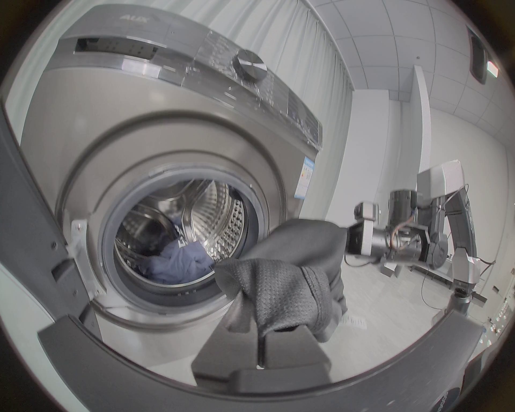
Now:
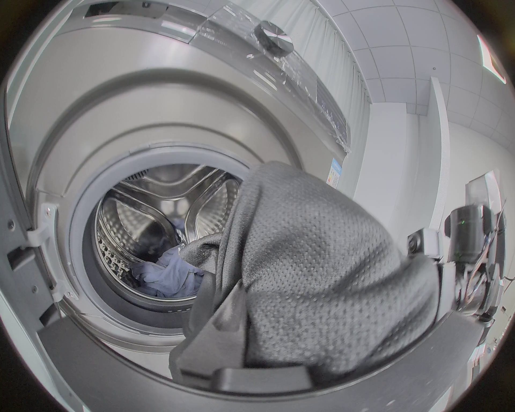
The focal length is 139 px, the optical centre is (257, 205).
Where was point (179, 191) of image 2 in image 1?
[174, 192]
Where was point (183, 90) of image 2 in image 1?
[180, 124]
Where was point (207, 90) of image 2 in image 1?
[199, 122]
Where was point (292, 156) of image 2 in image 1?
[268, 162]
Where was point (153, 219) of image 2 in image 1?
[150, 218]
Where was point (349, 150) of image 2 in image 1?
[320, 148]
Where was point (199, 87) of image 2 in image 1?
[192, 120]
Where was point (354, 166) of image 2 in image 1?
[337, 153]
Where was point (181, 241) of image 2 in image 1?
[179, 235]
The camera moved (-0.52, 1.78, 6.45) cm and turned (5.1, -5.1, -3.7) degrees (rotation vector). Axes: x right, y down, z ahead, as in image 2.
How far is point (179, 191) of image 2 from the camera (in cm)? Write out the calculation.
Match in image 1: (174, 192)
Lens distortion: too large to triangulate
Depth: about 37.8 cm
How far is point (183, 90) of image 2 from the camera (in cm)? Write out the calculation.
Match in image 1: (180, 124)
Lens distortion: too large to triangulate
Depth: about 10.3 cm
